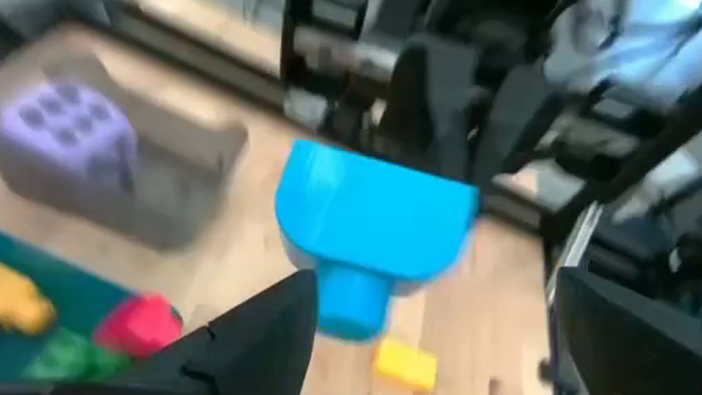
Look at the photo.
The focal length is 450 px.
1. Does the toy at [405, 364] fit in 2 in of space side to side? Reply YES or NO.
YES
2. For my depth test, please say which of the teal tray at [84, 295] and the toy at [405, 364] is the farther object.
The toy
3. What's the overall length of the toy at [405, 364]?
3 in
